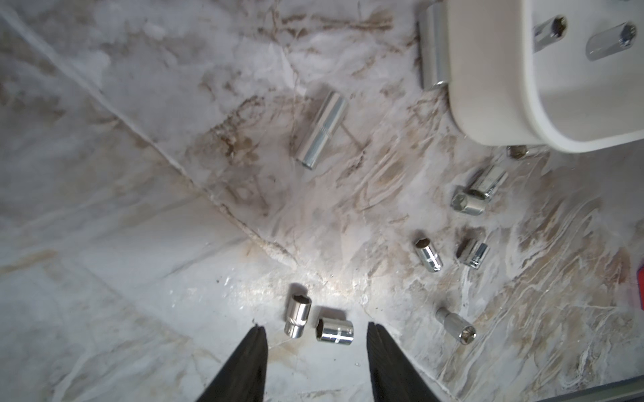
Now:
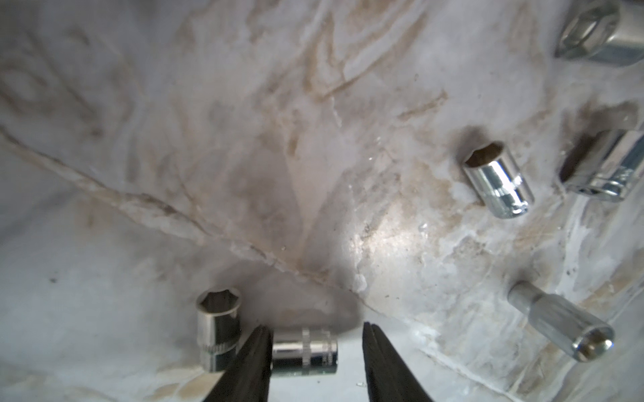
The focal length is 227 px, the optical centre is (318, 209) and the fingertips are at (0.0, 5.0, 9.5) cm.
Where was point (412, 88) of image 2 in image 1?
[395, 211]
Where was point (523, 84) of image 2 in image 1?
[439, 215]
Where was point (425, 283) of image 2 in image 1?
[395, 303]
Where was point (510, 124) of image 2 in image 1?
[434, 230]
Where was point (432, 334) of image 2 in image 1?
[397, 334]
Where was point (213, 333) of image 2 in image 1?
[301, 314]
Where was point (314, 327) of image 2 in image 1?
[341, 319]
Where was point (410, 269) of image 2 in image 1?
[389, 294]
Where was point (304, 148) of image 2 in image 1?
[349, 230]
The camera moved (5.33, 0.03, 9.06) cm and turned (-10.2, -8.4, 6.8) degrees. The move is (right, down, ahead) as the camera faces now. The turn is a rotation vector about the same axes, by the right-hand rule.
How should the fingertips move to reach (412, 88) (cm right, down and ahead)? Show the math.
In image 1: (395, 211)
Lens distortion: small, but non-square pixels can throw off triangulation
Depth: about 7.7 cm
Right of the camera: about 3.2 cm
Down from the camera: about -3.8 cm
Offset = (right, down, depth) - fingertips = (3.2, -3.8, 7.7) - (0.0, 5.0, 9.5) = (3.2, -8.8, -1.8) cm
Between the fingers? no
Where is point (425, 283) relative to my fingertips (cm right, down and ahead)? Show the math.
In image 1: (395, 303)
Lens distortion: small, but non-square pixels can throw off triangulation
Depth: about 10.0 cm
Right of the camera: about 4.7 cm
Down from the camera: about 3.1 cm
Offset = (right, down, depth) - fingertips = (4.7, 3.1, 10.0) - (0.0, 5.0, 9.5) = (4.7, -1.9, 0.5) cm
Between the fingers? maybe
